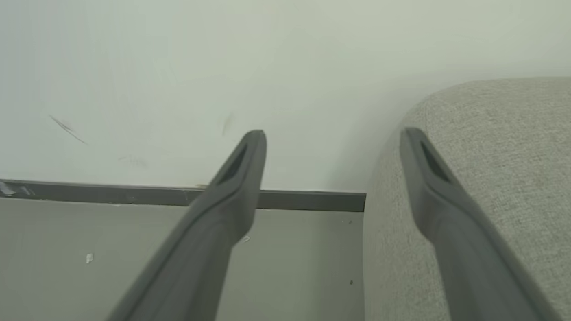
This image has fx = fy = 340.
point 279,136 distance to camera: 48 centimetres.
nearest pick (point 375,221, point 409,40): Point 375,221.
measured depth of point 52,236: 61 centimetres.
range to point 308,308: 48 centimetres.
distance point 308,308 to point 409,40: 37 centimetres.
